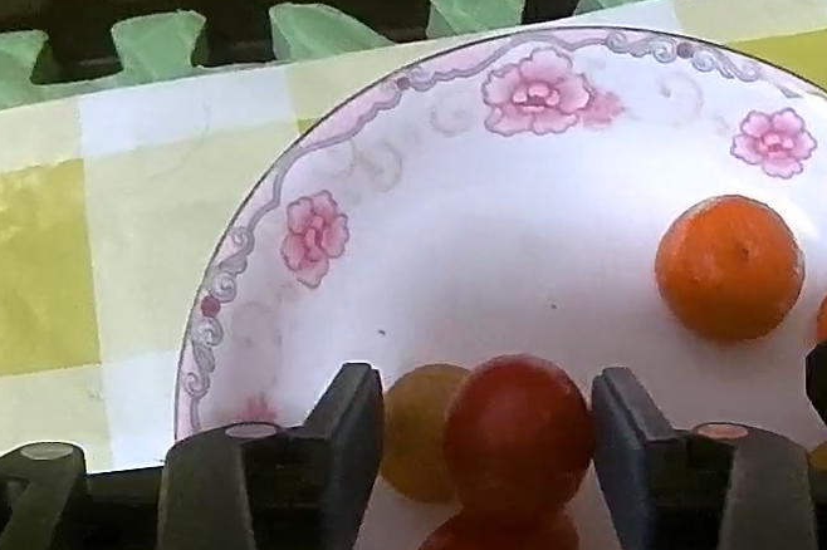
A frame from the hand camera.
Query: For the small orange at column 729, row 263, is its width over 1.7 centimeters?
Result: Yes.
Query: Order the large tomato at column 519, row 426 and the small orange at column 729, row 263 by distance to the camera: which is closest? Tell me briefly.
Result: The large tomato is the nearer one.
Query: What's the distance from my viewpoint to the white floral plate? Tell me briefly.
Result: It's 22.0 centimeters away.
